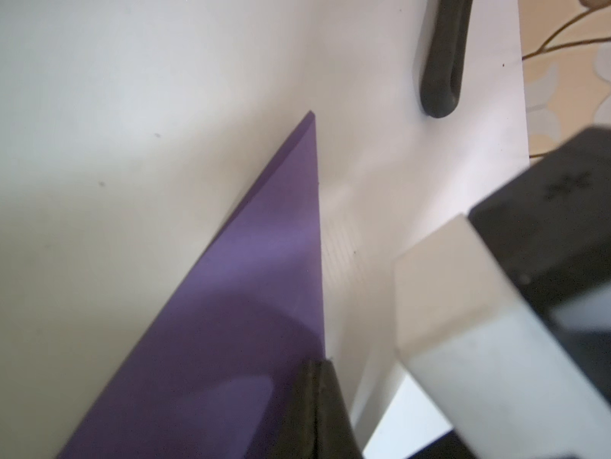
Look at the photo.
Query: From the camera, how far is point (352,234)?
Result: Roughly 11.6 cm.
Query: ok so point (547,54) and point (185,191), which one is further away from the camera in this shot
Result: The more distant is point (547,54).
Query: need distance point (547,54) to point (185,191)
Result: Best guess: 51.9 cm.
Query: What's the distance to point (418,86) from the camera position?
Result: Close to 15.0 cm.
Query: Can you estimate how far point (290,42) is from point (352,234)?
Result: Looks like 7.4 cm.
Query: Can you tell me whether point (186,88) or point (290,42) is closer to the camera?
Result: point (186,88)
Query: how far point (418,86) from point (186,88)
Result: I get 13.6 cm.
